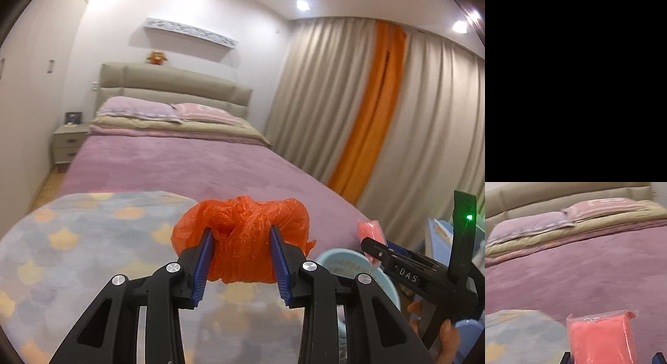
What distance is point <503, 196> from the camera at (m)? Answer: 1.91 m
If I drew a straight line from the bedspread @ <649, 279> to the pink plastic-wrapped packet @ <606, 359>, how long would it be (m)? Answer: 0.78 m
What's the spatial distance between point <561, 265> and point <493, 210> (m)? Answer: 1.25 m
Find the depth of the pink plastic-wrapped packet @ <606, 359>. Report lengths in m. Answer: 0.11 m
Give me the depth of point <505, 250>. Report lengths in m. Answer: 1.51 m
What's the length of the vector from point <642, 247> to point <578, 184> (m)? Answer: 1.16 m
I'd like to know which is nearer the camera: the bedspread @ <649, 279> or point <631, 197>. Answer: the bedspread @ <649, 279>
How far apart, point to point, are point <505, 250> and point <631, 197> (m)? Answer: 1.42 m
